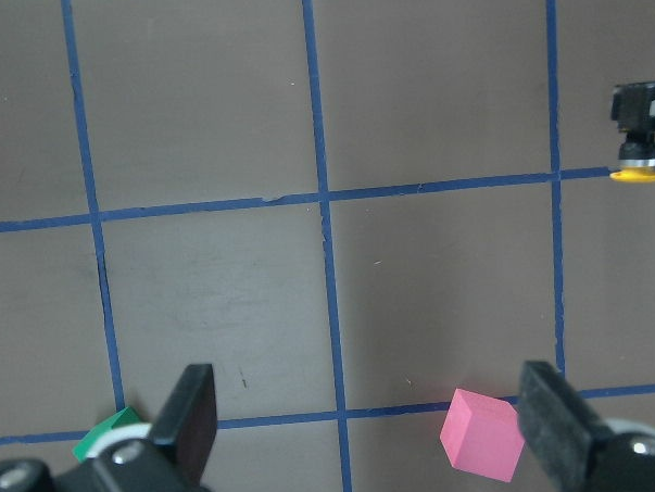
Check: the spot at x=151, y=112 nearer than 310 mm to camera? No.
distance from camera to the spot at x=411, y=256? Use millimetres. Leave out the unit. 530
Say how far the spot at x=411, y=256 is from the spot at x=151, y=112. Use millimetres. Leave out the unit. 303
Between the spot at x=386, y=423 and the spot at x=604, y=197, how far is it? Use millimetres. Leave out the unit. 330
